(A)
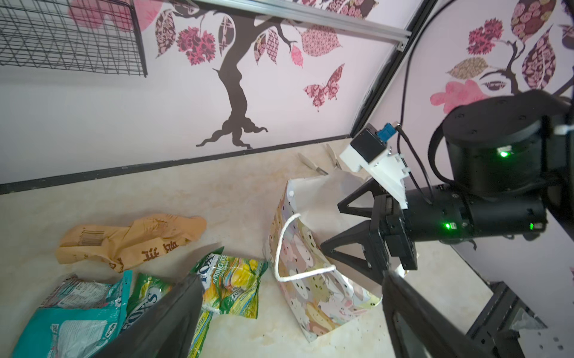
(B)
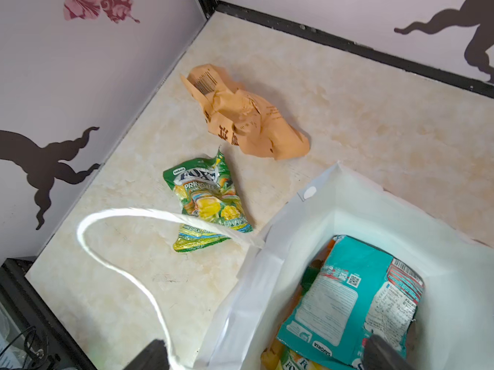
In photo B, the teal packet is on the right.
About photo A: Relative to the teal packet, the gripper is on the right.
